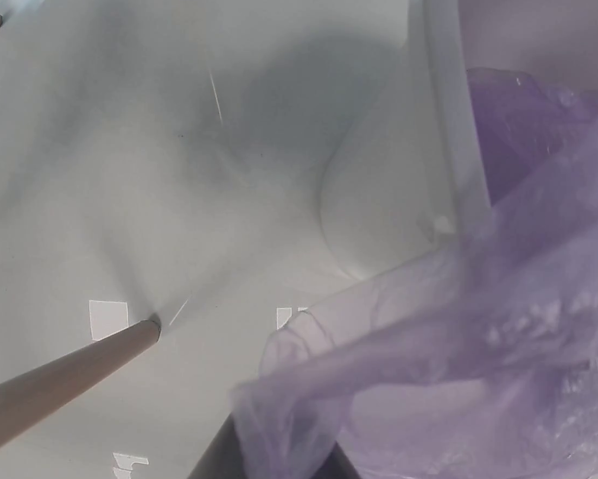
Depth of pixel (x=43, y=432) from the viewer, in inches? 9.7
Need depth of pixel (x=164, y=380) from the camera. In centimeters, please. 27.3
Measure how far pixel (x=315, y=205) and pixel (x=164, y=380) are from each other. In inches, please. 10.1
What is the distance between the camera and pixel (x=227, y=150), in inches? 11.1
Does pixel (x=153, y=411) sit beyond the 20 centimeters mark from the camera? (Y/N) Y
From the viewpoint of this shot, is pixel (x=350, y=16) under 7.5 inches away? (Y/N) N
